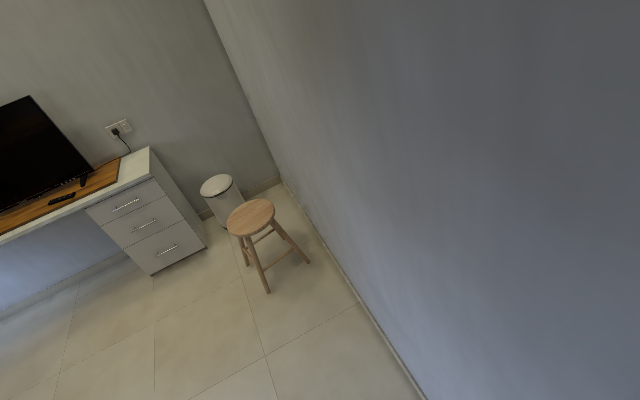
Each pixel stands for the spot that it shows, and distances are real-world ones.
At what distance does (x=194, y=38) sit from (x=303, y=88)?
5.356 feet

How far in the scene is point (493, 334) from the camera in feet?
1.691

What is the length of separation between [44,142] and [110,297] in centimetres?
113.0

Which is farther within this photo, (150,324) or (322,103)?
(150,324)

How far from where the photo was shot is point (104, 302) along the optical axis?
2.403m

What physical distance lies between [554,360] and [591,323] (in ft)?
0.376

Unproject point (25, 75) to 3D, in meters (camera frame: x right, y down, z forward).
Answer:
(-1.649, -0.697, 1.898)

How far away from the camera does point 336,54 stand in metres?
0.565

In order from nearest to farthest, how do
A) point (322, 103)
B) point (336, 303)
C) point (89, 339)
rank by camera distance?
point (322, 103) < point (336, 303) < point (89, 339)

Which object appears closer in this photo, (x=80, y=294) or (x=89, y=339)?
(x=89, y=339)

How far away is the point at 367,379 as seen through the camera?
1536 mm

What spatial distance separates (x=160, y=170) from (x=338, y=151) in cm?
186.2

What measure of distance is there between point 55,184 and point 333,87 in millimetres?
2226

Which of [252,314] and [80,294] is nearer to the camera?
[252,314]

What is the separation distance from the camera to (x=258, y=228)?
1833 millimetres

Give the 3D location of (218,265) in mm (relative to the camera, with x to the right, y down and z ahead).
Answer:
(-707, 456, 2361)

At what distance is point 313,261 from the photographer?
84.53 inches

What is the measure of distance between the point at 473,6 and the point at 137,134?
2.438m

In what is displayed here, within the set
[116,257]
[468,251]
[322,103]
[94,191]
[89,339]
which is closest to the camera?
[468,251]

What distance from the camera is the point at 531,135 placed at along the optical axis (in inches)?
10.84

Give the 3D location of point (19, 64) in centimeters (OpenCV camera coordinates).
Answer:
(-165.2, -74.5, 186.5)

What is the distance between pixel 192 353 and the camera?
1891 mm

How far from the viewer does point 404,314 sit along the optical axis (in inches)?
40.02
